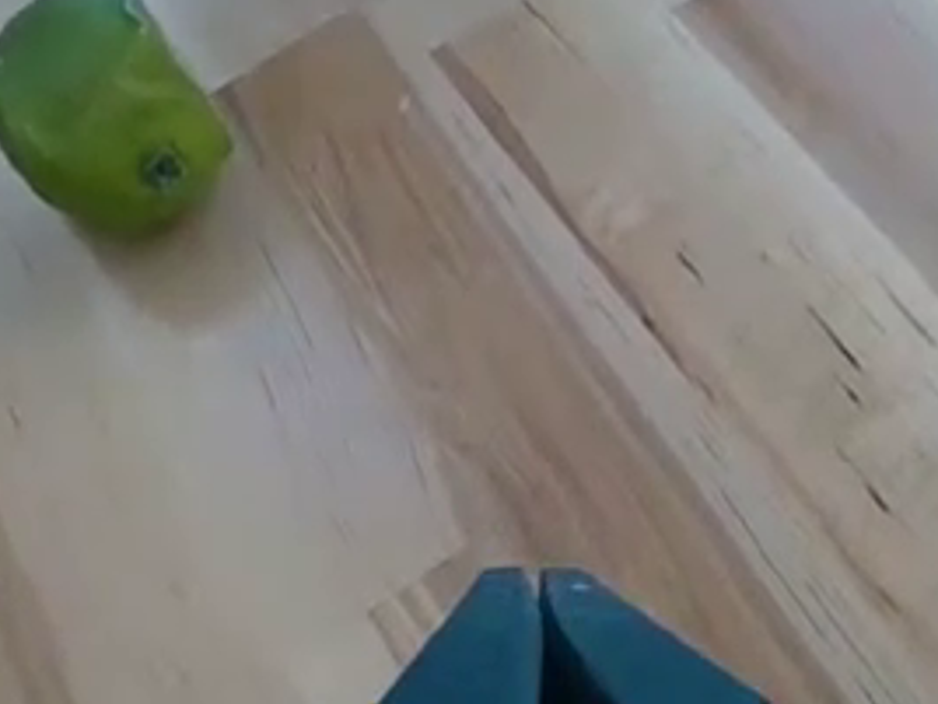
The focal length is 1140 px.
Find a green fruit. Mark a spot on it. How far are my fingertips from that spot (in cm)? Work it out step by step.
Where the fingertips would meet: at (555, 614), depth ≈ 10.9 cm
Green fruit: at (92, 106), depth ≈ 20.3 cm
Ahead = object depth − fingertip depth = 20.3 − 10.9 = 9.4 cm
Right of the fingertips ≈ -7.4 cm
Down from the fingertips ≈ -7.5 cm
Distance = √(ahead² + right² + down²) = √(9.4² + (-7.4)² + (-7.5)²) = 14.1 cm
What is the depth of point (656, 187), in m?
0.221
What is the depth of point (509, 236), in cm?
22.2
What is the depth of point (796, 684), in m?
0.183
